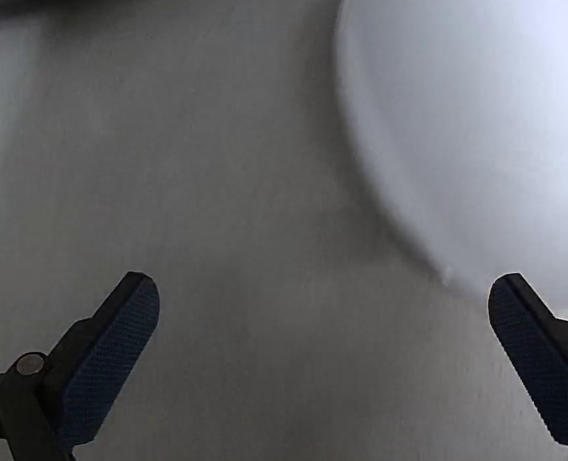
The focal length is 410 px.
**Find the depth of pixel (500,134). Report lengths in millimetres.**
180 mm

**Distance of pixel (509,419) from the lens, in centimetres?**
16.4 cm

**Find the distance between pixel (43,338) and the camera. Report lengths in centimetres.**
12.6 cm

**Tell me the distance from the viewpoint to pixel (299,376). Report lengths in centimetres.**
14.5 cm

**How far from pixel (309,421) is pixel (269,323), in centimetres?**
4.2 cm

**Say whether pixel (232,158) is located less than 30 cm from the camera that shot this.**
yes

